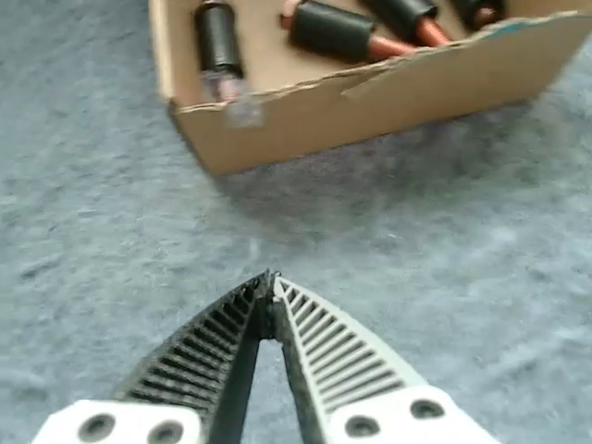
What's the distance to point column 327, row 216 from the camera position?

6.7 in

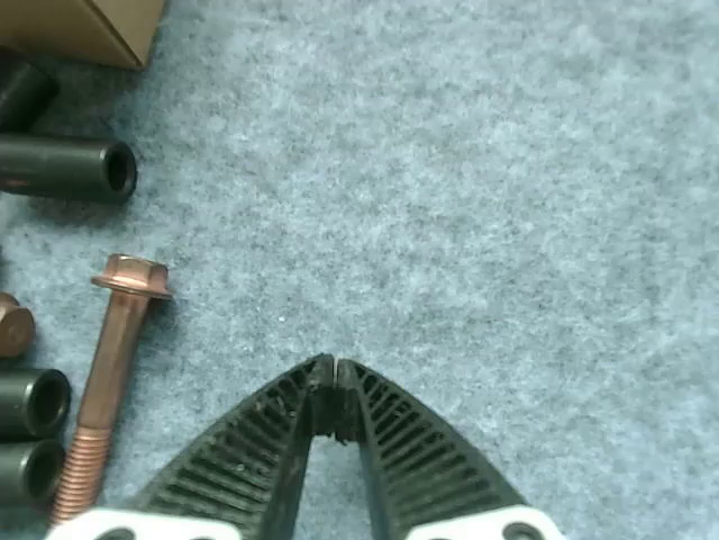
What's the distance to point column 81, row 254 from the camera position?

5.9 in

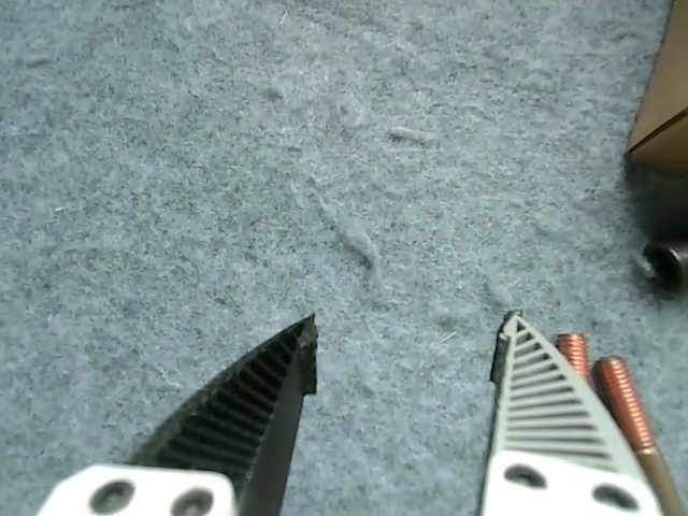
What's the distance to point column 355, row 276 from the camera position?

6.9 in

